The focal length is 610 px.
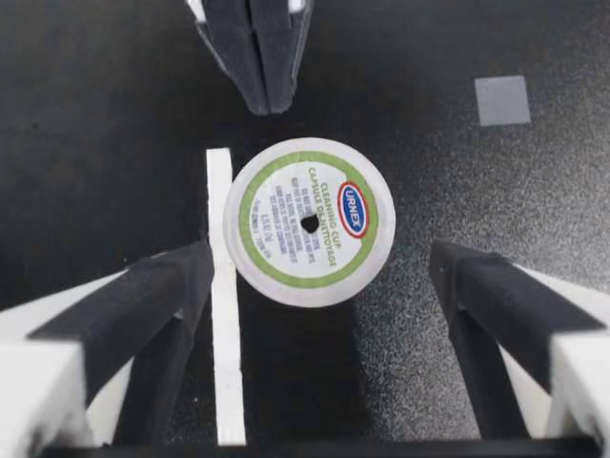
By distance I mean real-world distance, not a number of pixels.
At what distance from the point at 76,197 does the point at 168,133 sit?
0.131 feet

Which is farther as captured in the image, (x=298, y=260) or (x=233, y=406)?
(x=233, y=406)

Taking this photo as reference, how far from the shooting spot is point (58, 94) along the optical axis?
0.225 m

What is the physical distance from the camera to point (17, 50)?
22.8 centimetres

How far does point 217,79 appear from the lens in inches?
8.94

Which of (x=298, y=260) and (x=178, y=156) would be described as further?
(x=178, y=156)

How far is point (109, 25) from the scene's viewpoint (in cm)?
23.0

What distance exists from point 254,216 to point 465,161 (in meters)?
0.090

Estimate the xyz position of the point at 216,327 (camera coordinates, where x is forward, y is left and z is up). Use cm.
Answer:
(21.2, 3.7, -3.6)

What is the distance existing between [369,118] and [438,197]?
39mm

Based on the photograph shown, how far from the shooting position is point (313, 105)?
22.8 centimetres

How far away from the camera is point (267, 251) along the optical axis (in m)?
0.174

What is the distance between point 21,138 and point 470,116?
166mm

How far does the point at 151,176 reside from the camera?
0.221 metres

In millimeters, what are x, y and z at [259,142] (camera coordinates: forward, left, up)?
(224, 24, 31)

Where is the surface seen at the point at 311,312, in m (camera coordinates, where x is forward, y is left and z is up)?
(0.214, 0.005, -0.031)

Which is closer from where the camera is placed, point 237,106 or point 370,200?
point 370,200

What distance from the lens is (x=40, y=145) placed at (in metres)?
0.222

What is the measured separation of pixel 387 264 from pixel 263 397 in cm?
6.3

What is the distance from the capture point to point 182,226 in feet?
0.715

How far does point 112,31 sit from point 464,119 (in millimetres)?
137
